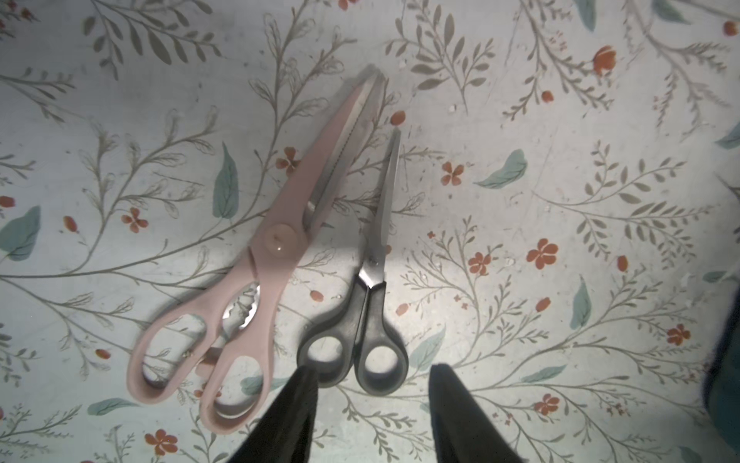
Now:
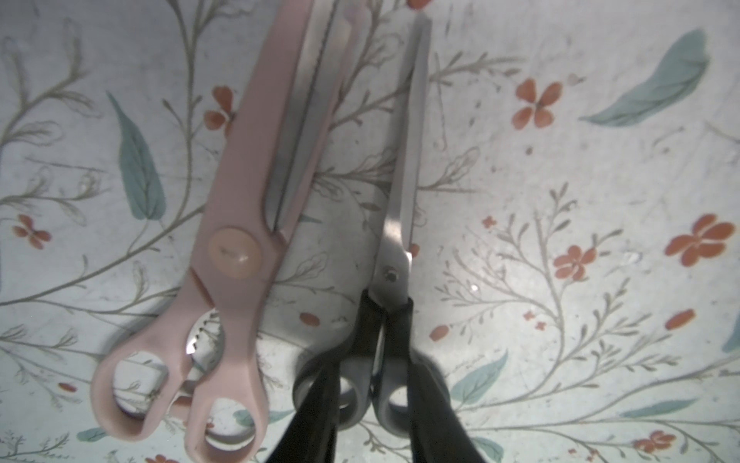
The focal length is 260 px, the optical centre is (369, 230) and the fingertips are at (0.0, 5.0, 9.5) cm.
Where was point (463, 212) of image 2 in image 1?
[417, 227]
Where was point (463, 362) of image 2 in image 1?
[417, 333]
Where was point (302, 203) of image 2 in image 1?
[325, 215]
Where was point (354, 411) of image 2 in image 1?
[338, 372]
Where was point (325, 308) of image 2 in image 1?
[328, 287]
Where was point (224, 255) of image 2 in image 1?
[275, 240]
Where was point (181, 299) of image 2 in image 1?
[233, 272]
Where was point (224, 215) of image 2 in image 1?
[280, 215]
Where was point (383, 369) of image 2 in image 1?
[364, 335]
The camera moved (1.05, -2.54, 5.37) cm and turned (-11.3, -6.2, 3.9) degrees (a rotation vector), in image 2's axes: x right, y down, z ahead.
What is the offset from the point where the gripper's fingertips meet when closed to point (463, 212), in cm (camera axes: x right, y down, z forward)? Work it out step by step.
In image 1: (417, 227)
Lens distortion: small
With the camera's turn undone = (417, 227) rotated by (11.3, 6.2, -3.9) degrees = (446, 170)
Parallax in y = 170 - 212 = -42 px
Pixels from centre = 170 - 230 = -60 px
Depth = (focal length * move down - pixels from centre * move ahead) / parallax = (260 * (-2.54) - (-60) * 5.37) / (-42) = (-660.4 - (-322.2)) / (-42) = -338.2 / (-42) = 8.1 cm
Right of the camera = (x - centre x) * depth / focal length = (463 - 369) * 8.1 / 260 = 2.9 cm
Down from the camera = (y - centre y) * depth / focal length = (212 - 230) * 8.1 / 260 = -0.6 cm
Offset = (right, down, depth) - fingertips = (2.9, -0.6, 8.1) - (0.0, 5.0, 9.5) = (2.9, -5.6, -1.4) cm
Is that point where the fingertips would close? no
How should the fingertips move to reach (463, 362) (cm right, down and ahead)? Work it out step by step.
In image 1: (417, 333)
Lens distortion: small
With the camera's turn undone = (417, 333) rotated by (11.3, 6.2, -3.9) degrees = (448, 275)
Parallax in y = 275 - 362 = -87 px
Pixels from centre = 275 - 230 = 45 px
Depth = (focal length * move down - pixels from centre * move ahead) / parallax = (260 * (-2.54) - 45 * 5.37) / (-87) = (-660.4 - 241.65) / (-87) = -902.05 / (-87) = 10.4 cm
Right of the camera ≈ 3.8 cm
Down from the camera ≈ 4.9 cm
Offset = (right, down, depth) - fingertips = (3.8, 4.9, 10.4) - (0.0, 5.0, 9.5) = (3.8, -0.1, 0.9) cm
Is that point where the fingertips would close? maybe
